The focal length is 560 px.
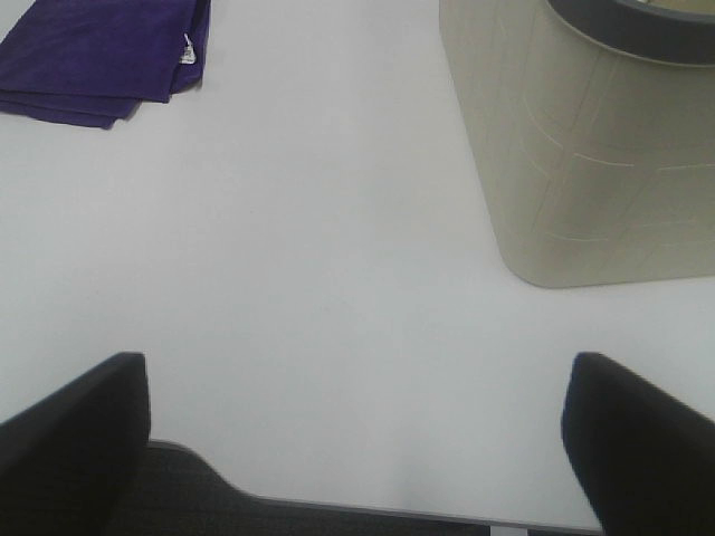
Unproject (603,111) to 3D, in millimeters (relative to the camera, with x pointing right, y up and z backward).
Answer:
(101, 56, -231)

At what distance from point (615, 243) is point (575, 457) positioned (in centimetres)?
23.1

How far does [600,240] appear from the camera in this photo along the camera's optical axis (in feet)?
1.03

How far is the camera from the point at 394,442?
324 millimetres

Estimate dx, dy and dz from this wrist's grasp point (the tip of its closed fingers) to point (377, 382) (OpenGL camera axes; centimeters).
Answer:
(1.2, -5.1, -22.4)

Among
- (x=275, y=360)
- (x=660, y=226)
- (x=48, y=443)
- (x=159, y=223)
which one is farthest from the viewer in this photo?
(x=159, y=223)

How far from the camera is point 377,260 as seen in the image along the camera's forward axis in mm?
392

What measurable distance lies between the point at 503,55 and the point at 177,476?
29.7cm

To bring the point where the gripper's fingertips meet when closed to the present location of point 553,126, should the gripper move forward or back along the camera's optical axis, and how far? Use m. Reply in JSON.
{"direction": "forward", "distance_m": 0.140}

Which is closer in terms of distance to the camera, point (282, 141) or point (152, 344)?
point (152, 344)

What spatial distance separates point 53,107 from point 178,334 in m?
0.25

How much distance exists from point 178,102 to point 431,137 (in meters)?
0.22

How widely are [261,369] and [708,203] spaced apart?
0.870 feet

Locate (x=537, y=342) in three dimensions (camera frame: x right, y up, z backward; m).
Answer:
(0.114, -0.059, -0.355)

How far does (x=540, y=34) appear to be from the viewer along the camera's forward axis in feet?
0.80

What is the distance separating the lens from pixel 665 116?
22.5 centimetres

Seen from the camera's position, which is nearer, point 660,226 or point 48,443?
point 48,443

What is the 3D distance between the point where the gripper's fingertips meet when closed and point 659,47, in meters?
0.16

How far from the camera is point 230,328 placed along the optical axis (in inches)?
14.44

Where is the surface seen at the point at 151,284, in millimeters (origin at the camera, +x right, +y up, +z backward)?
(-142, -24, -388)

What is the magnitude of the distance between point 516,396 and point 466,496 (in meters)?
0.07

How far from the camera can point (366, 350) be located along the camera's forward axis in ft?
1.17

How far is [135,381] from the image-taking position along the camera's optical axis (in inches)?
4.39

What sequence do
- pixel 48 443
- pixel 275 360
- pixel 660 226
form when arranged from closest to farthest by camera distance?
pixel 48 443, pixel 660 226, pixel 275 360

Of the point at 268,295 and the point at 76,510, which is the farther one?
the point at 268,295

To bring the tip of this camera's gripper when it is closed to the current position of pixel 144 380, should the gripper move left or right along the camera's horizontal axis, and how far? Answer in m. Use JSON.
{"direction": "left", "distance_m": 0.044}

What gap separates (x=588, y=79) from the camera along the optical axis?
0.23 metres
